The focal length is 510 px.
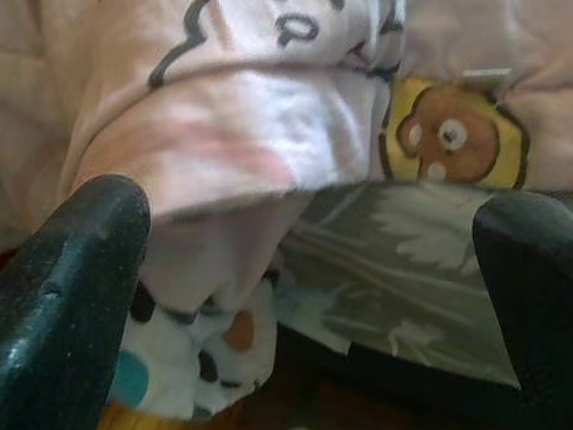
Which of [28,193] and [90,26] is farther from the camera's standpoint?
[28,193]

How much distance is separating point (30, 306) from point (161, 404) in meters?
0.171

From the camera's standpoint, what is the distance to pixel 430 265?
0.285 m

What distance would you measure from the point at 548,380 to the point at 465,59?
17.1 cm

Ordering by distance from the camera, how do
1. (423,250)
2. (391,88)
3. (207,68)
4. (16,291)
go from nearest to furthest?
(16,291), (207,68), (391,88), (423,250)

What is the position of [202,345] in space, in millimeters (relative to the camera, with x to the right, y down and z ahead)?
(-46, 71, 277)

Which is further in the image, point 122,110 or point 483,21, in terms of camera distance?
point 483,21

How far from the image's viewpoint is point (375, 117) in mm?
213

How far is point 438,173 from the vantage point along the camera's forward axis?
0.234 metres

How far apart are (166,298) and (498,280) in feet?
0.471

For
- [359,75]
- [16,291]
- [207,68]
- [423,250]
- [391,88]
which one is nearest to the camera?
[16,291]

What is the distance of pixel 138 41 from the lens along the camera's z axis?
0.503 ft

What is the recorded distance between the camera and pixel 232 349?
0.996 feet

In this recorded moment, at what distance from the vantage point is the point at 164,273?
196 mm

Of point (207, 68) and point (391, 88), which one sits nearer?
point (207, 68)

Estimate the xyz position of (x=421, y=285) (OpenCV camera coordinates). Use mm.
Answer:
(80, 42, 303)

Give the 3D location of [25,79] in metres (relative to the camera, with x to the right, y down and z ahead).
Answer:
(-0.127, -0.066, 0.235)

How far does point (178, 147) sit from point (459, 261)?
188mm

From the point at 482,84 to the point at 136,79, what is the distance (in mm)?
150

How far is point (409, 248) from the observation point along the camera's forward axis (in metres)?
0.278

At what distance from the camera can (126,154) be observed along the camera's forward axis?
141 millimetres

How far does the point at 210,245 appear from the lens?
200mm

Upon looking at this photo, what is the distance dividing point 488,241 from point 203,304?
0.545ft
